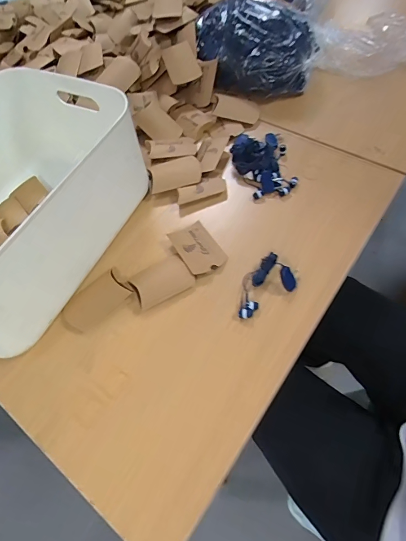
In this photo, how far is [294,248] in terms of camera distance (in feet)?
1.631

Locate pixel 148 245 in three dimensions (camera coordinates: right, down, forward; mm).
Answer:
(-82, -38, 530)

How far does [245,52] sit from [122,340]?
1.785ft

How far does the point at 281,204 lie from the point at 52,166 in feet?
1.380

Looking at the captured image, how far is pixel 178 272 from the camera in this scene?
0.491m

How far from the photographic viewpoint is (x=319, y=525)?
1.654 feet

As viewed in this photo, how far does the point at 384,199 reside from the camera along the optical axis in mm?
538

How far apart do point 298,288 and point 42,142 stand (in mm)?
501

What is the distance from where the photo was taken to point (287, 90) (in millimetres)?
656

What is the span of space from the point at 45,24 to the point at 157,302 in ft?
2.716

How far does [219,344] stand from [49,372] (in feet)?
0.712

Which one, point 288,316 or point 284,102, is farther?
point 284,102

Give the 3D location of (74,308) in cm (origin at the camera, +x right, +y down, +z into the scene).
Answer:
(-17.5, 5.1, 48.4)

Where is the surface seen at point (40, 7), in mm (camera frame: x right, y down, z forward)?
(-419, -678, 870)

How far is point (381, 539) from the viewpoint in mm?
458

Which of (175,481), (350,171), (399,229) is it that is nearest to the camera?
(175,481)

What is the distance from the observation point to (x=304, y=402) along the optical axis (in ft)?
1.810

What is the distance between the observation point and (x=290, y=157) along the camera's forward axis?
588 mm

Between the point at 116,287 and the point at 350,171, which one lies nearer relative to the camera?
the point at 116,287

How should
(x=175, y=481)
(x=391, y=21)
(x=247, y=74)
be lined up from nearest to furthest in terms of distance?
(x=175, y=481) < (x=247, y=74) < (x=391, y=21)

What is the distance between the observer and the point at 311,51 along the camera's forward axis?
618 mm

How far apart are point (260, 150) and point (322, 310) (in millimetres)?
303
